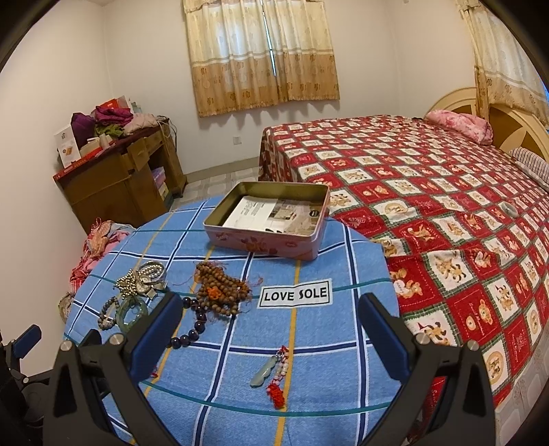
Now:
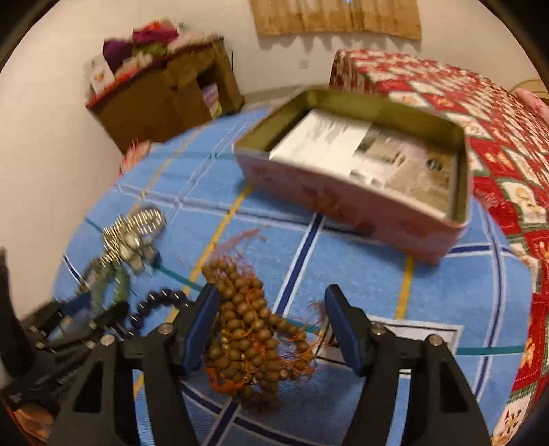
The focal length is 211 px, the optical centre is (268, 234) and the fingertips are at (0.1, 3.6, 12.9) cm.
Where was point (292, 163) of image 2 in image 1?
[234, 229]
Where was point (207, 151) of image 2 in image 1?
[182, 229]
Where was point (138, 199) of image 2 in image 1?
[139, 259]
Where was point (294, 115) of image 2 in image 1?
[233, 201]
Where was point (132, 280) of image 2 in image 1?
[148, 303]
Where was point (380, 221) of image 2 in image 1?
[277, 245]
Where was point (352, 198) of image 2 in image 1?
[264, 239]
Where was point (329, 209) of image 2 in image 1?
[255, 248]
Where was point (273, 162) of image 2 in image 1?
[226, 229]
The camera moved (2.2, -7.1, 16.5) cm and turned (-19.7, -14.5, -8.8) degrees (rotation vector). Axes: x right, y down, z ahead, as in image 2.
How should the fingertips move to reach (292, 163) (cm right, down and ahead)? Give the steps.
Match in image 1: (234, 229)
Lens distortion: too large to triangulate
Estimated depth ≈ 14.2 cm
Right of the camera ≈ 1.7 cm
Down from the camera ≈ -5.0 cm
From the fingertips = (right, down, depth) - fingertips = (1.7, -5.0, 14.2) - (0.1, 3.6, 12.9) = (1.6, -8.6, 1.3) cm
If I closed now, would that point be between the fingertips? no
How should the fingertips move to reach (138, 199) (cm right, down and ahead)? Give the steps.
Match in image 1: (139, 259)
Lens distortion: too large to triangulate
Estimated depth ≈ 25.3 cm
Right of the camera ≈ -18.3 cm
Down from the camera ≈ -4.9 cm
From the fingertips = (right, down, depth) - fingertips = (-18.3, -4.9, 25.3) - (0.1, 3.6, 12.9) = (-18.4, -8.5, 12.4) cm
If I closed now, would that point be between the fingertips? no
